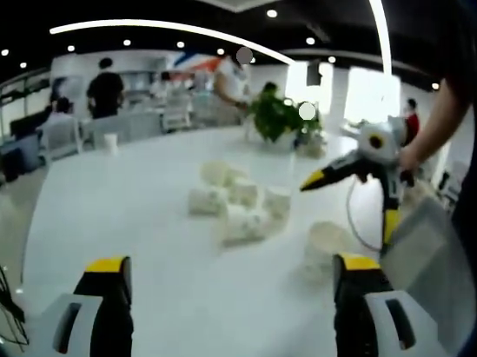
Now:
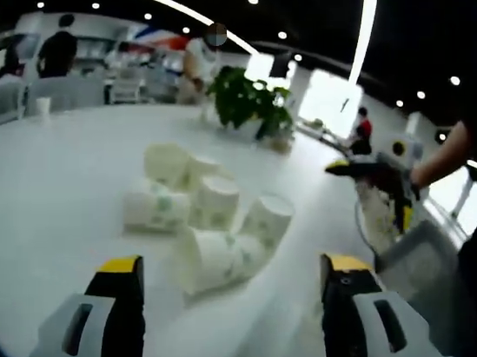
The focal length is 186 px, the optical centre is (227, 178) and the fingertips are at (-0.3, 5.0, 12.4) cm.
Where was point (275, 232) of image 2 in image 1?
[280, 207]
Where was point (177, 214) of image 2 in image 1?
[221, 200]
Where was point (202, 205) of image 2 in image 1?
[233, 192]
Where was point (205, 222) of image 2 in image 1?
[237, 203]
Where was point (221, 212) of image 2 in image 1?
[246, 196]
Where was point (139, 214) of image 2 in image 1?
[199, 201]
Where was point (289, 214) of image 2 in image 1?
[289, 195]
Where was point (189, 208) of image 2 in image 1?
[228, 196]
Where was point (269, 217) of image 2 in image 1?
[273, 197]
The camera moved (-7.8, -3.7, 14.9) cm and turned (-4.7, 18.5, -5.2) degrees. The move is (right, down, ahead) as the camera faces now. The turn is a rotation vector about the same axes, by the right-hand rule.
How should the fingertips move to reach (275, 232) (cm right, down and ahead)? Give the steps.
In image 1: (280, 207)
Lens distortion: small
With the camera's turn undone = (280, 207) rotated by (4.7, -18.5, 5.2) degrees = (216, 192)
Shift in x = 216 − 275 = -59 px
Pixels from centre = 216 − 227 = -11 px
Depth = (focal length × move right − pixels from centre × move ahead) / shift = (186 × (-7.8) − (-11) × 14.9) / (-59) = (-1450.8 − (-163.9)) / (-59) = -1286.9 / (-59) = 21.8 cm
Right of the camera ≈ 6.0 cm
Down from the camera ≈ 6.7 cm
From the fingertips = (right, down, depth) − fingertips = (6.0, 6.7, 21.8) − (-0.3, 5.0, 12.4) = (6.3, 1.7, 9.4) cm
Would closing now pinch that exact spot? no
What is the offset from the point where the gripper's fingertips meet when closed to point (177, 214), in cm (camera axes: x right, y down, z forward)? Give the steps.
In image 1: (221, 200)
Lens distortion: too large to triangulate
Depth ≈ 22.7 cm
Right of the camera ≈ -6.4 cm
Down from the camera ≈ 4.6 cm
From the fingertips = (right, down, depth) − fingertips = (-6.4, 4.6, 22.7) − (-0.3, 5.0, 12.4) = (-6.1, -0.4, 10.3) cm
Would closing now pinch that exact spot? no
